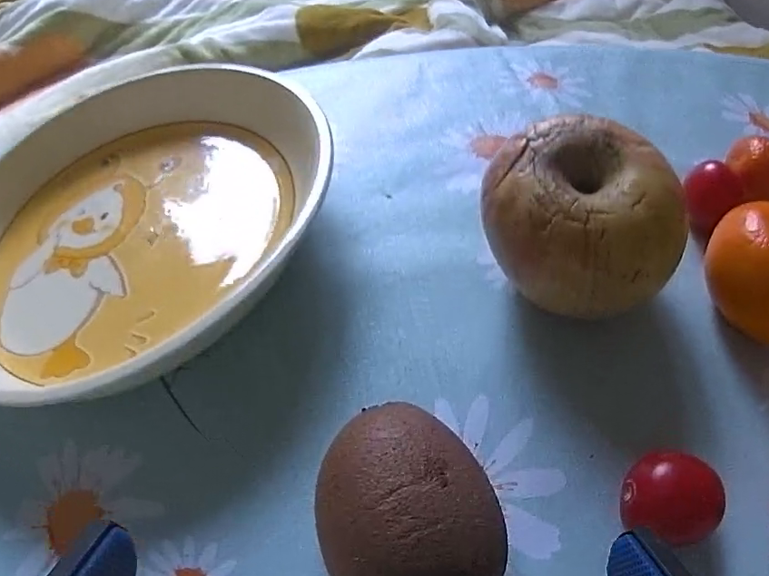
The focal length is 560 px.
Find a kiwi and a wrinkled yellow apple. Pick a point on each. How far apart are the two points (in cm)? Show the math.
Kiwi: pixel (411, 514), depth ≈ 13.1 cm
Wrinkled yellow apple: pixel (583, 216), depth ≈ 15.3 cm
Offset across the image ≈ 9.6 cm
Depth offset = 15.3 - 13.1 = 2.2 cm
Distance = sqrt(offset across the image^2 + depth offset^2) = sqrt(9.6^2 + 2.2^2) = 9.8 cm
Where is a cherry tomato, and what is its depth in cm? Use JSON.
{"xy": [672, 495], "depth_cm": 13.8}
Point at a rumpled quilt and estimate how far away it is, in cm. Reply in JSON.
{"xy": [215, 4], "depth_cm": 70.1}
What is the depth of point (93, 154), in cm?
26.5
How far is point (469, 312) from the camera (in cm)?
20.3
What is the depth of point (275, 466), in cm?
17.8
